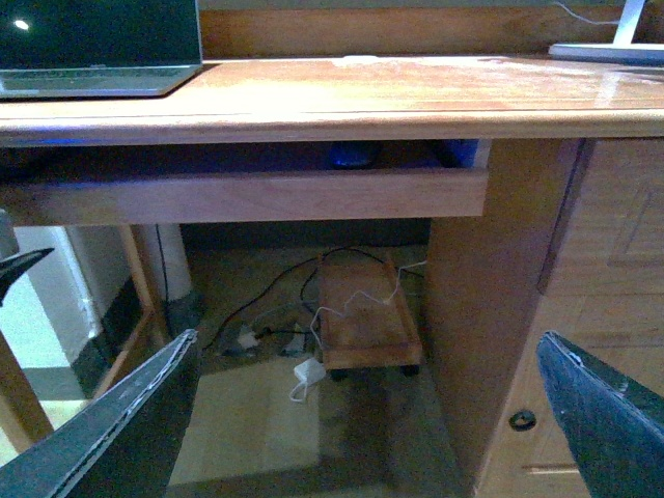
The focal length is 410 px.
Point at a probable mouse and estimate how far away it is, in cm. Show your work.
Position in the image: (353, 155)
Opposite edges: (329, 155), (377, 155)
Apparent size = 377 - 329 = 48 px
Actual size: about 4.7 cm
Distance from the camera = focal length * actual size / apparent size = 410 * 4.7 / 48 = 40.1 cm
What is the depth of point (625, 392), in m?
0.08
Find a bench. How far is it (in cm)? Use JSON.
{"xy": [416, 98], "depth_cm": 43.1}
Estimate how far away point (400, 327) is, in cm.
117.1
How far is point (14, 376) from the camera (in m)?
0.57
